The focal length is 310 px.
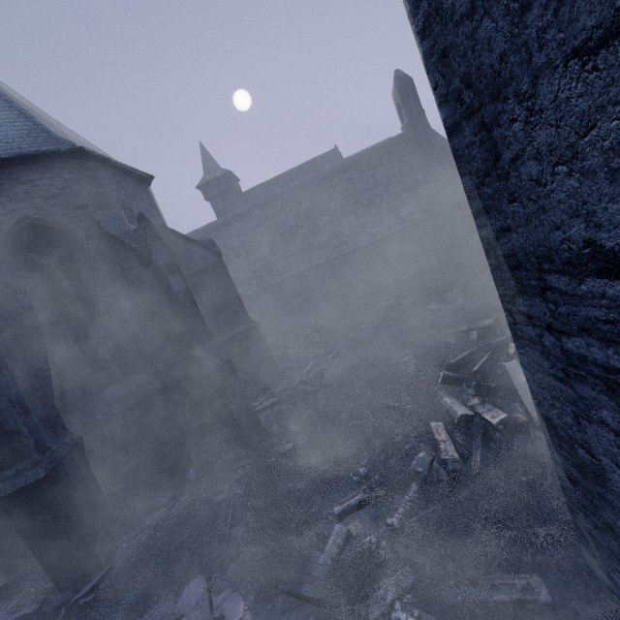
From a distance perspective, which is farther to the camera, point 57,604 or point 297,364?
point 297,364

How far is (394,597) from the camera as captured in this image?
10.6ft

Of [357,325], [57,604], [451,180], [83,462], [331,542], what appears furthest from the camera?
[451,180]

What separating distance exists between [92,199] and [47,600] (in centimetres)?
721

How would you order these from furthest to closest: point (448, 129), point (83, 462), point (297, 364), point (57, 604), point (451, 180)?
point (451, 180), point (297, 364), point (83, 462), point (57, 604), point (448, 129)

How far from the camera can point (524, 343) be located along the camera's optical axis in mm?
2340

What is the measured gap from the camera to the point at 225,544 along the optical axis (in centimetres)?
483

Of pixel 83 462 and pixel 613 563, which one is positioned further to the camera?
pixel 83 462

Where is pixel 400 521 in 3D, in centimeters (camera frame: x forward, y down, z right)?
(378, 258, 110)

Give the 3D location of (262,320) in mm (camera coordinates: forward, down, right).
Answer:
(19938, 654, -3084)

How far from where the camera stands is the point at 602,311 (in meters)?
1.51

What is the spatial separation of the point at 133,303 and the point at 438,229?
17045 mm

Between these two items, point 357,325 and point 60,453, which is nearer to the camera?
point 60,453

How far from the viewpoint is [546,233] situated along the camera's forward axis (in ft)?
5.43

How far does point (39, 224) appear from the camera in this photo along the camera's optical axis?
6051 millimetres

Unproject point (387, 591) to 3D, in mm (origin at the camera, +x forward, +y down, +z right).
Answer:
(3080, 2796, 775)

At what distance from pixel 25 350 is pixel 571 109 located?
7.85 m

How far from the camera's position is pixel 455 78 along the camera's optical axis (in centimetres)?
188

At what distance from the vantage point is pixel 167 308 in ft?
21.4

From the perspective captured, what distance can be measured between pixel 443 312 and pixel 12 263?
11320 mm

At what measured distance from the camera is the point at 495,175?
1.88m

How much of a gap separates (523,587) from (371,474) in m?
2.24

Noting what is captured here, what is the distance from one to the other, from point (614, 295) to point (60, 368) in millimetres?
7757
